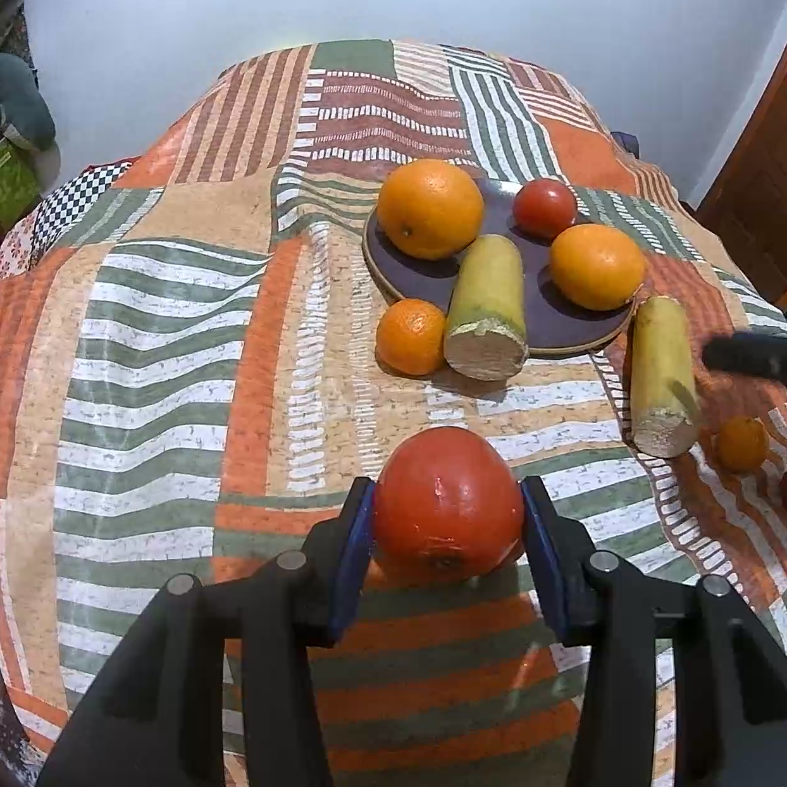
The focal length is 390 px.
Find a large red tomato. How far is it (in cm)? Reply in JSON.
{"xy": [447, 495], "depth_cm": 9.3}
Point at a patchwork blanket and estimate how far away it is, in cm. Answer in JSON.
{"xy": [187, 398], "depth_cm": 15.5}
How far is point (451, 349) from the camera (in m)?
0.16
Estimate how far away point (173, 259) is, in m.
0.20
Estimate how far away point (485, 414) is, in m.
0.18
